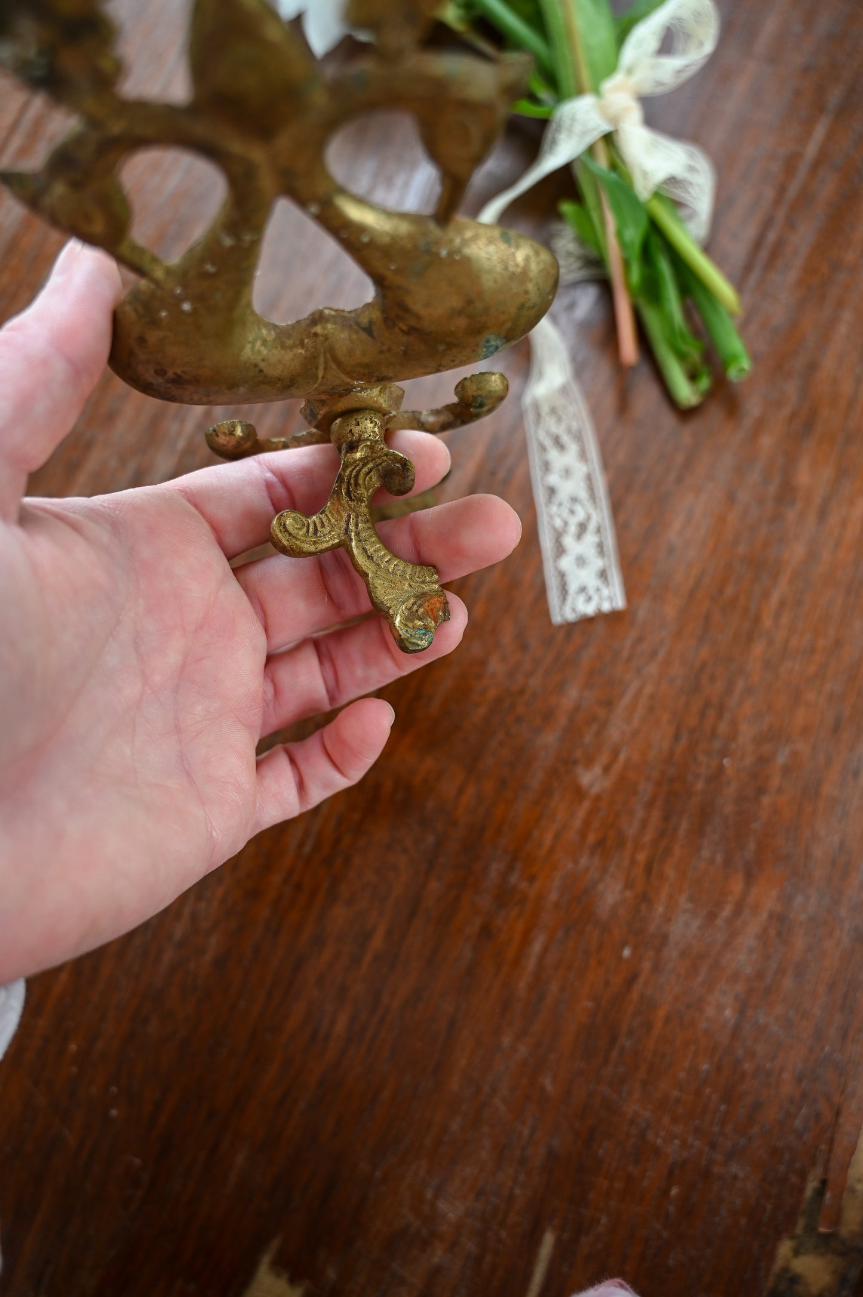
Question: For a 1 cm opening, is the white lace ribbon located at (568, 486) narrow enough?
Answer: no

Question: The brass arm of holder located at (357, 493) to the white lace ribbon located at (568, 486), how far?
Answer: 11.2 cm

